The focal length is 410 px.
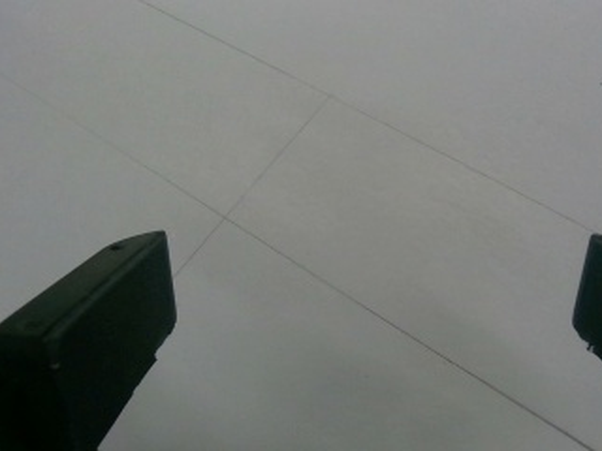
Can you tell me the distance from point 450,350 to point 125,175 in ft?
0.595

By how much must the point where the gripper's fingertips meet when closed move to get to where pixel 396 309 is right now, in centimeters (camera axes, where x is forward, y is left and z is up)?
(7.0, -2.5, -3.1)

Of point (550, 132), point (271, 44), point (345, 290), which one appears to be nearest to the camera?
point (345, 290)

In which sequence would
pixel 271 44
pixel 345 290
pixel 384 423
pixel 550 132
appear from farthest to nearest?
pixel 271 44
pixel 550 132
pixel 345 290
pixel 384 423

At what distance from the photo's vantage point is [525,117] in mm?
219

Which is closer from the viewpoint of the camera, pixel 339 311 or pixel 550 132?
pixel 339 311

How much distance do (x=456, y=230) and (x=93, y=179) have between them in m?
0.187

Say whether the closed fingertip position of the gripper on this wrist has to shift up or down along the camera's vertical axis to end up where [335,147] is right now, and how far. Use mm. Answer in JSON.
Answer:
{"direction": "up", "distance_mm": 48}

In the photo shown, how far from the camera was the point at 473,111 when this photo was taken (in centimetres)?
22.3

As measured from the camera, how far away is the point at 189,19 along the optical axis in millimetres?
266

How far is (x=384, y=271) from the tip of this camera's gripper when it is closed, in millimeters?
82

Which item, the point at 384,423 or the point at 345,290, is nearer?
the point at 384,423

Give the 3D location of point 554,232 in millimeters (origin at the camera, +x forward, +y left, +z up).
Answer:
(190, -124, -3)

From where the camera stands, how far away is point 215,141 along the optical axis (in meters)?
0.225

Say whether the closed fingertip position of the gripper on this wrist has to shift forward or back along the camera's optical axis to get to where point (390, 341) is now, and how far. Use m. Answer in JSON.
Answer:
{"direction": "forward", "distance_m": 0.065}

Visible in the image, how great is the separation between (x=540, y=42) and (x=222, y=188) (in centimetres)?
21.3

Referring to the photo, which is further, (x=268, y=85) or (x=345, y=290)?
(x=268, y=85)

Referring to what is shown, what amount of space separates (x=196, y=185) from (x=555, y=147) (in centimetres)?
19.2

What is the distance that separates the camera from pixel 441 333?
0.575 ft

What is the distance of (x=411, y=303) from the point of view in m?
0.182

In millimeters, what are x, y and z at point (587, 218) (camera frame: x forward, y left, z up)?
(192, -143, 3)

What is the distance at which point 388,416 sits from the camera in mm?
164

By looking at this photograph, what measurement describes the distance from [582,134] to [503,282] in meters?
0.103

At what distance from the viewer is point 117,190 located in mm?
217

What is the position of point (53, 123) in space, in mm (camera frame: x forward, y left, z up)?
(237, 136, 57)

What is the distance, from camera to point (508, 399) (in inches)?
6.40

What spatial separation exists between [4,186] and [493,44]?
28.7 cm
